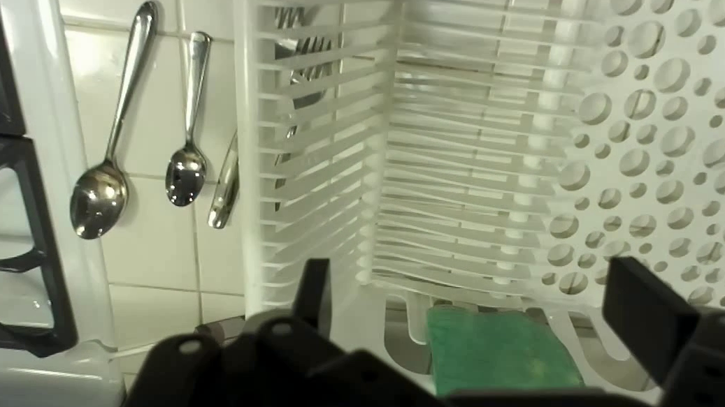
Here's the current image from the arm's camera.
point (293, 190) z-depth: 330 millimeters
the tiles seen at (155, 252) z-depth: 446 millimeters
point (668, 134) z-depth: 376 millimeters
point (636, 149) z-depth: 382 millimeters
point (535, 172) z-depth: 391 millimeters
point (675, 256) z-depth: 421 millimeters
